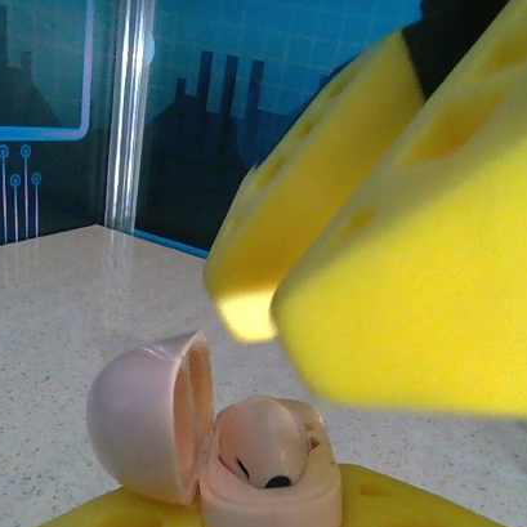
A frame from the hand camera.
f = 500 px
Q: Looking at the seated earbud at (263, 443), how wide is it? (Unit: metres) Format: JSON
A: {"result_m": 0.013}
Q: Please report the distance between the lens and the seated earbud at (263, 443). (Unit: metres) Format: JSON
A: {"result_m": 0.069}
